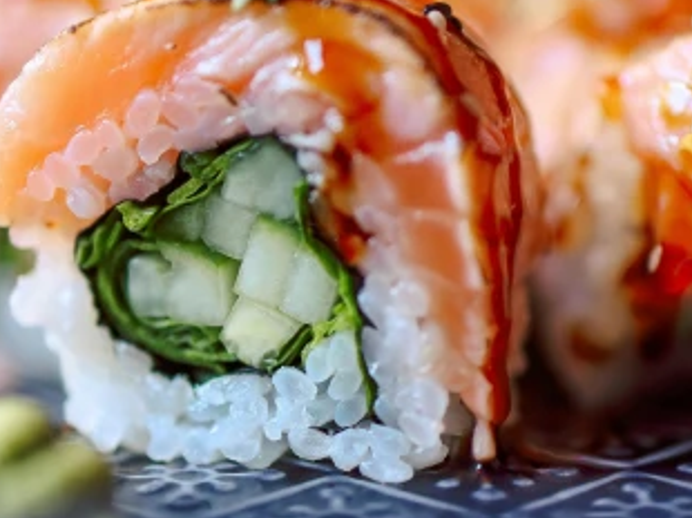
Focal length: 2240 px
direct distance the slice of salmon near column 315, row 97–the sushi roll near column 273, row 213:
0.012 m
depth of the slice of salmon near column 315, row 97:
0.190 m
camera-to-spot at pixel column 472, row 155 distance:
0.188 m
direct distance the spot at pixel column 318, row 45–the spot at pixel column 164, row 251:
0.025 m
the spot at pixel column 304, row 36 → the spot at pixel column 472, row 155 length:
0.017 m
